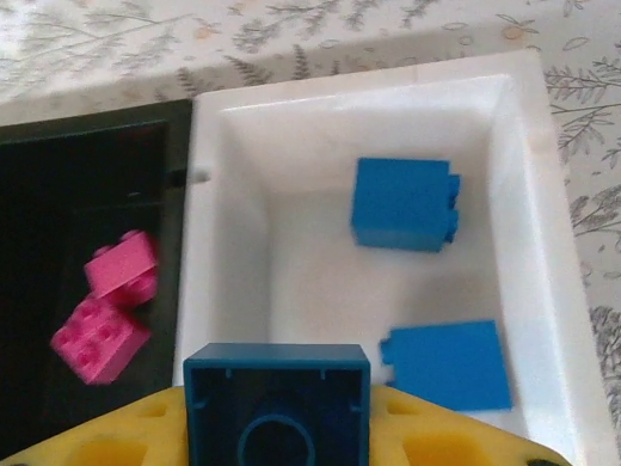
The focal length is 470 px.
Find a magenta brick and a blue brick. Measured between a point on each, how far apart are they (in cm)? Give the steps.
Magenta brick: pixel (98, 341), depth ≈ 22.2 cm
Blue brick: pixel (449, 365), depth ≈ 17.0 cm
Difference across the image ≈ 14.8 cm
Depth difference = 22.2 - 17.0 = 5.2 cm
Straight-line distance = √(difference across the image² + depth difference²) = √(14.8² + 5.2²) = 15.7 cm
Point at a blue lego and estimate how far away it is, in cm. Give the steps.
Location: (276, 410)
Edges: (189, 431), (368, 431)
Size in the image = 368 - 189 = 179 px
Physical size ≈ 3.0 cm
Distance = focal length × physical size / size in the image = 470 × 3.0 / 179 = 7.9 cm
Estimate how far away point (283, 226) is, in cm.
23.5
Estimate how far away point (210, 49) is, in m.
0.29
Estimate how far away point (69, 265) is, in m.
0.26
